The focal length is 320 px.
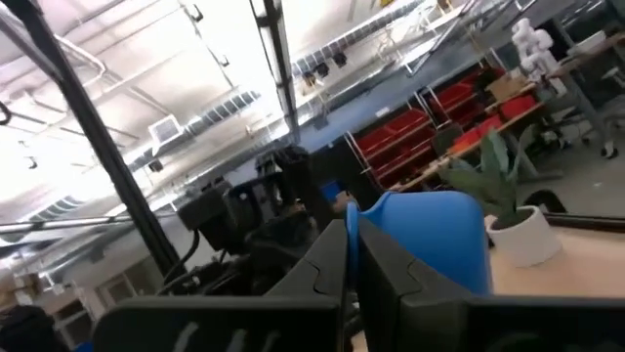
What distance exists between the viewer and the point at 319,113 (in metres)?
4.788

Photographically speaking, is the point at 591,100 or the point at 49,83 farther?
the point at 591,100

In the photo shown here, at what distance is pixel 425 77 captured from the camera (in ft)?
15.371

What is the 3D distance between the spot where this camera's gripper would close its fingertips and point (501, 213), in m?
0.564

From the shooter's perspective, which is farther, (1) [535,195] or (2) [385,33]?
(2) [385,33]

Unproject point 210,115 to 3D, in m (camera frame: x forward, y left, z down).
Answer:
(3.750, 1.228, -0.733)

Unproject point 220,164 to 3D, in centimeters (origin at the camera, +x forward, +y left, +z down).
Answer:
(460.2, 136.1, -18.6)

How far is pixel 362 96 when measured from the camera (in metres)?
4.800

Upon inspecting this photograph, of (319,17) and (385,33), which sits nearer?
(319,17)

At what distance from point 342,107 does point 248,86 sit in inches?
63.21

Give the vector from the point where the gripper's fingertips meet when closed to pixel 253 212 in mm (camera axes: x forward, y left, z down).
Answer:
(169, 64, 12)

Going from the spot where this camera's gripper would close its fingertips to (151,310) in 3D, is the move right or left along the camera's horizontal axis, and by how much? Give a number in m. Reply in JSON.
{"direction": "left", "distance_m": 0.029}

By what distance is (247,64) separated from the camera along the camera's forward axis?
357.2 cm

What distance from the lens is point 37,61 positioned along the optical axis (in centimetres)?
60.8

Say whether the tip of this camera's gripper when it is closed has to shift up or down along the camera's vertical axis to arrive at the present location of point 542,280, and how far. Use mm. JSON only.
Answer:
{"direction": "down", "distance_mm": 140}

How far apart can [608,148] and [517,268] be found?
10.542ft

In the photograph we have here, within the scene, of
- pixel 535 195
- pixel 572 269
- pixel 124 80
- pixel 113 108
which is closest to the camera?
pixel 572 269

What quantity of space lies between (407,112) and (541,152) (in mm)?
1699

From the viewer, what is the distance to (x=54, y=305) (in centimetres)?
314.2

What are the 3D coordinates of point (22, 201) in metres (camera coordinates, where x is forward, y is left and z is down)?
(3.338, 3.109, 0.261)

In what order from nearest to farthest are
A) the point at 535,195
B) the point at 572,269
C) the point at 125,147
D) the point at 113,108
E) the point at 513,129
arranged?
the point at 572,269 < the point at 535,195 < the point at 113,108 < the point at 513,129 < the point at 125,147

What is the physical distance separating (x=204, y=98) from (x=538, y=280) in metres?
3.771

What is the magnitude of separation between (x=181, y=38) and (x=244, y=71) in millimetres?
990

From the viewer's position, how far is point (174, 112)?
11.944 feet

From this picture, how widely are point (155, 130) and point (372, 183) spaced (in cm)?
266.6

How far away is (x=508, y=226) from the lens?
0.567m

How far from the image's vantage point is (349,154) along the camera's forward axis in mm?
4382
